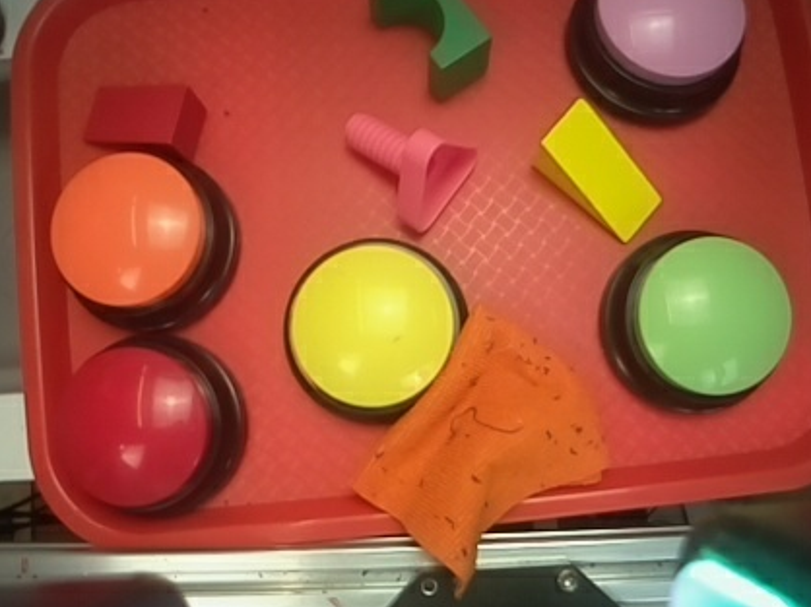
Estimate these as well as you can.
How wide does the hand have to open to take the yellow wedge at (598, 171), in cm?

3.4

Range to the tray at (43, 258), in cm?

30.1

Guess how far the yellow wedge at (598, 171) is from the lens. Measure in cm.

29.9

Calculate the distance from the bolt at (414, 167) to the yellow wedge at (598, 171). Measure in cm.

9.0

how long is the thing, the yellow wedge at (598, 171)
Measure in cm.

6.4

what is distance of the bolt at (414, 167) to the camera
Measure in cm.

27.2

